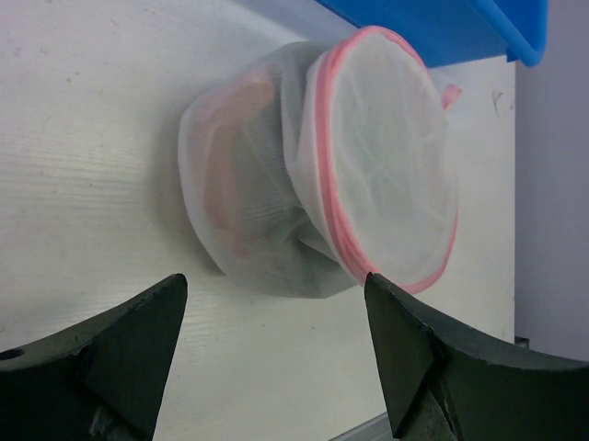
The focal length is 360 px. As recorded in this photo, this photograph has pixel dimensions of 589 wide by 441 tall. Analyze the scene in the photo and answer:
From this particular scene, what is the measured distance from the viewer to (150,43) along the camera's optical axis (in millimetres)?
239

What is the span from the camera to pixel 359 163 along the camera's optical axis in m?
0.196

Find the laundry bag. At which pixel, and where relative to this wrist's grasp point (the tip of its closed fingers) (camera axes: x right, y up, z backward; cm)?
(368, 175), offset (4.7, 5.2, -5.5)

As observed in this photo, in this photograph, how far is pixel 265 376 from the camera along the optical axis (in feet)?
0.977

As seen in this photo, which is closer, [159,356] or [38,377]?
[38,377]

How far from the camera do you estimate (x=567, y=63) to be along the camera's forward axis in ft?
2.139

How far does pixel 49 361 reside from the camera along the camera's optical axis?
0.221 ft

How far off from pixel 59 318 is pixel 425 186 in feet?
0.795

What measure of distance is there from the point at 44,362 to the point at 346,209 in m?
0.135

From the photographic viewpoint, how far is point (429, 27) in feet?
1.126

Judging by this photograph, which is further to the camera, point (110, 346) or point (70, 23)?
point (70, 23)

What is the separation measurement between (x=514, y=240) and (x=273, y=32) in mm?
626

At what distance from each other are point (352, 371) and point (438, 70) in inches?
15.94

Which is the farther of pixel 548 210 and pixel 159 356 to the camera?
pixel 548 210

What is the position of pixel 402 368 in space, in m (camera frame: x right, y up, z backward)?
(0.030, -0.042, -0.103)

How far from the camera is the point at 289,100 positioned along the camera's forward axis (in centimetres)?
18.5

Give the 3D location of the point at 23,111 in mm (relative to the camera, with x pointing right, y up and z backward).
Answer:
(-152, 61, -194)

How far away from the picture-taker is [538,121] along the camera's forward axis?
0.677m
